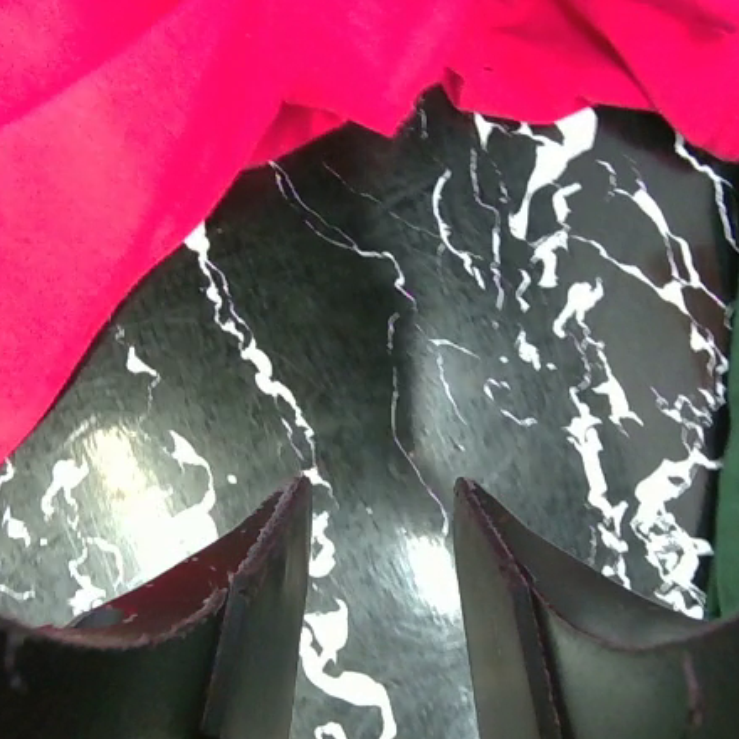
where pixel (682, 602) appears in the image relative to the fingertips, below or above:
below
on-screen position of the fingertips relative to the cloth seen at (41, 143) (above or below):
below
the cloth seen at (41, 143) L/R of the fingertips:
left
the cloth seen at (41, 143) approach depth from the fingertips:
109 mm
